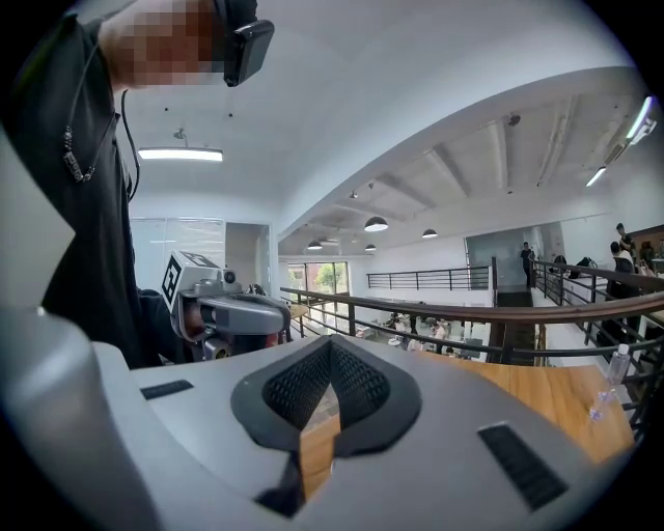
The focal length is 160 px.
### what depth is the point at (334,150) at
153.2 centimeters

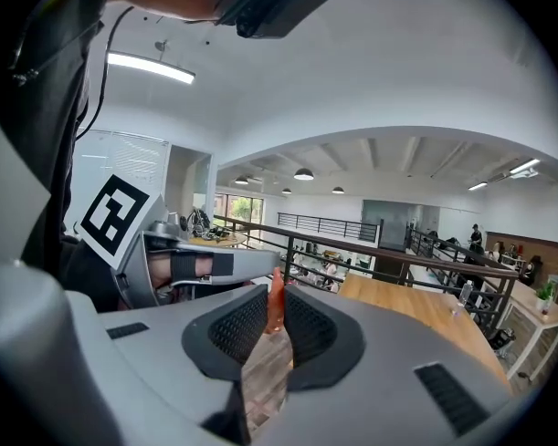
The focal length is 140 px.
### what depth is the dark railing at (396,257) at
94.9 centimeters

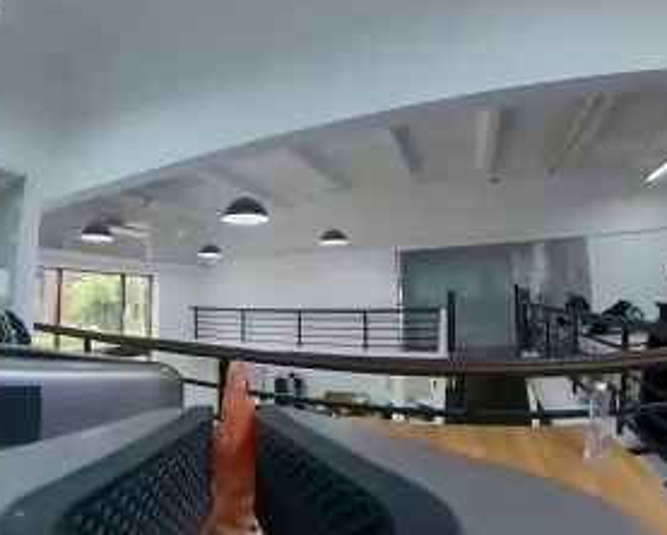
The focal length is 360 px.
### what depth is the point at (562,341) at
478.0 centimeters

